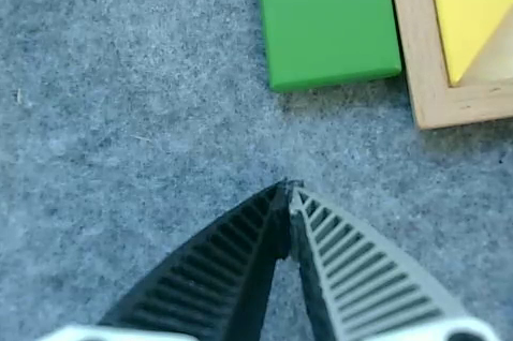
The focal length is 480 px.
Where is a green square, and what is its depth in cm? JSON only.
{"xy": [330, 19], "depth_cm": 12.3}
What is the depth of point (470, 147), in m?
0.13
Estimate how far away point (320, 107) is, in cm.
13.2
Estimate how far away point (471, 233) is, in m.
0.12
